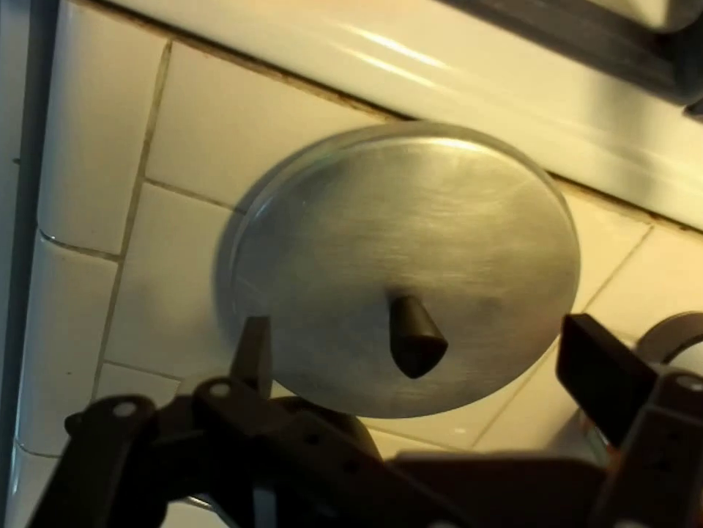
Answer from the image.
Not the length, the width: how wide is the dark knob @ [414, 337], in cm? -> 1.9
Between the metal lid @ [402, 219] and the spice bottle @ [702, 342], which is nearer the lens? -> metal lid
How far apart, point to point, are the metal lid @ [402, 219] and the dark knob @ [414, 337], in cm? -> 4.6
